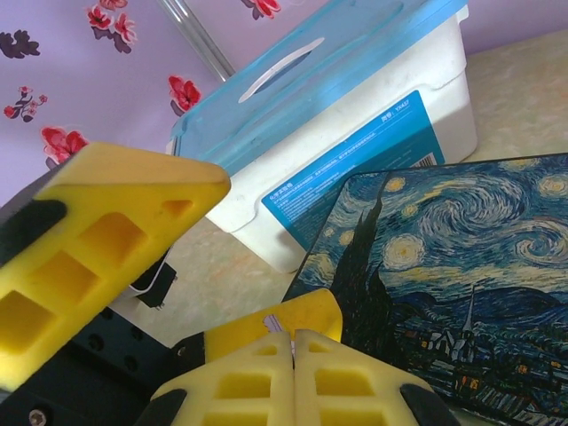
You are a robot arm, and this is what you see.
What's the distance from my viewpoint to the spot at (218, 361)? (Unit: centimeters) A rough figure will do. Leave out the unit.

7

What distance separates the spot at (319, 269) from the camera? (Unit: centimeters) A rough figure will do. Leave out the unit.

28

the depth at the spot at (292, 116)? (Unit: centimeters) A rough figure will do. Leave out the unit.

29

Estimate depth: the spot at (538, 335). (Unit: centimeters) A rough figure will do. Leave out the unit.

17

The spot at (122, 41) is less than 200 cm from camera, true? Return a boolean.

true

